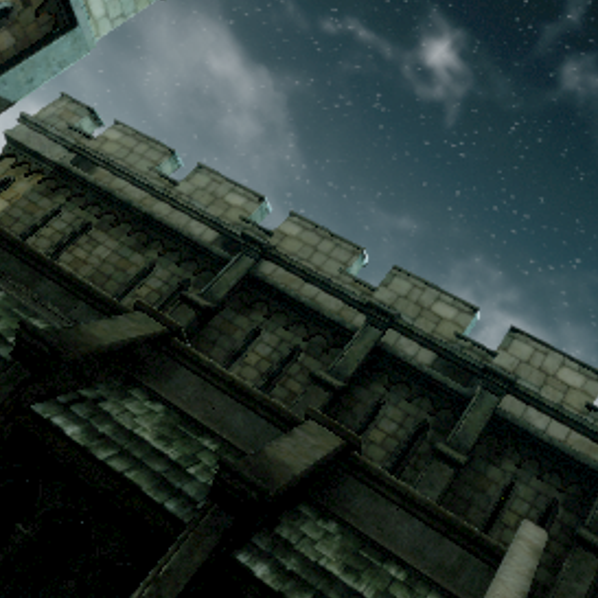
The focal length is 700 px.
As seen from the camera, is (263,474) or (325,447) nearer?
(263,474)

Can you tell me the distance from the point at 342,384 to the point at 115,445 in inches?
220

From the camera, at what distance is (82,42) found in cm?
1387

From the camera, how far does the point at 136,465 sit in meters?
9.46

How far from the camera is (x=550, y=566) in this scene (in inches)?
481

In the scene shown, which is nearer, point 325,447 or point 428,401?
point 325,447

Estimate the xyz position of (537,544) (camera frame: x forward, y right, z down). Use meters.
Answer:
(8.85, 3.11, 3.17)

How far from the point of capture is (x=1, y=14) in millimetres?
12733

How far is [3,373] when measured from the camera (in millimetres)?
9812

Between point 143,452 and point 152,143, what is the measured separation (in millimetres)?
11288

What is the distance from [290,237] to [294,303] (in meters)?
1.87

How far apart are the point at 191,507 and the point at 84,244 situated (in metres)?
10.0

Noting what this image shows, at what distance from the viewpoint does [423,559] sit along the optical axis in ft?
31.1

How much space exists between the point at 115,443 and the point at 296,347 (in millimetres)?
6128

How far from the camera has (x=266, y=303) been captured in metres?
16.0

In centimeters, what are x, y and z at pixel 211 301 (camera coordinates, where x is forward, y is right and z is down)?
(1584, -187, 3)

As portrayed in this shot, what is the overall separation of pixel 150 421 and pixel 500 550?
5230 mm

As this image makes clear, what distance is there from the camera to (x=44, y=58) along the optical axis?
13381mm

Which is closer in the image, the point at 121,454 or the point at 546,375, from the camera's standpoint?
the point at 121,454

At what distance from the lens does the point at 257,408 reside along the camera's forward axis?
10910 mm

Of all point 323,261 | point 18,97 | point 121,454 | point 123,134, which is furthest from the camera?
point 123,134

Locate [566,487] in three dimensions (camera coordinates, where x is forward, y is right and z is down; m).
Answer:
(12.96, 5.12, 3.58)

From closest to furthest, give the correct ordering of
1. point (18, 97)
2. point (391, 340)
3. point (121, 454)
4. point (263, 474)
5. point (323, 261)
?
point (263, 474), point (121, 454), point (18, 97), point (391, 340), point (323, 261)
